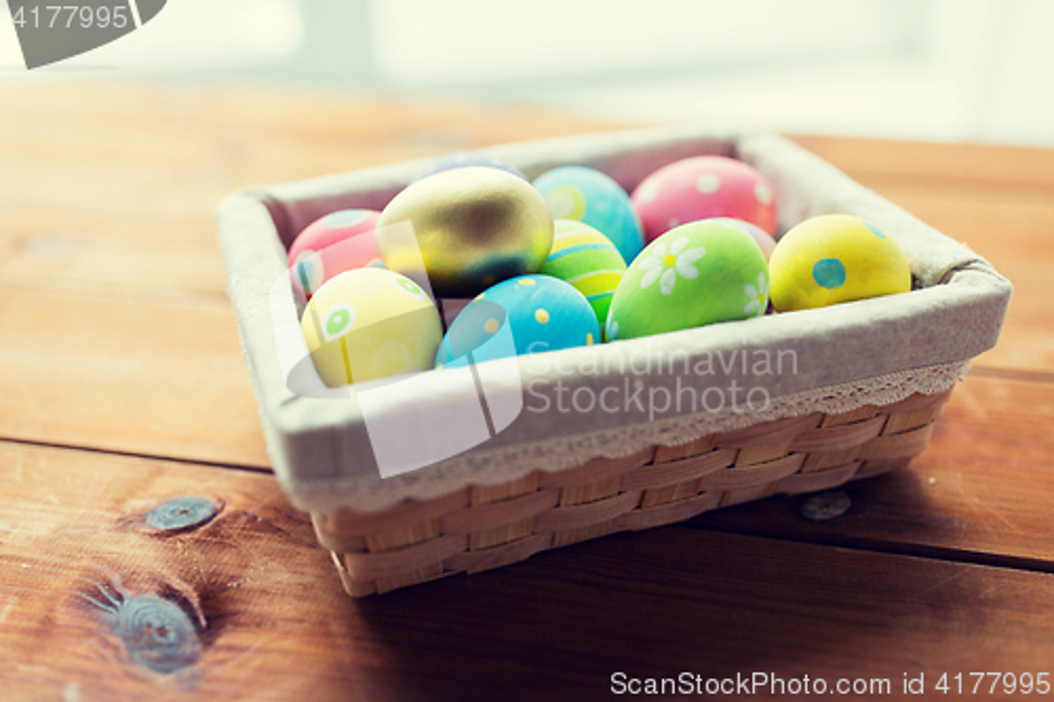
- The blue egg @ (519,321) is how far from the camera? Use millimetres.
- 338 mm
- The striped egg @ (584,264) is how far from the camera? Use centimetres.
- 38 cm
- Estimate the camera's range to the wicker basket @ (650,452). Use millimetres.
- 329 mm
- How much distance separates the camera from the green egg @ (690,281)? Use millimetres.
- 340 mm
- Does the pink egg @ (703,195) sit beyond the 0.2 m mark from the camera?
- yep
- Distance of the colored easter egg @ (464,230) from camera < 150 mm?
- nope
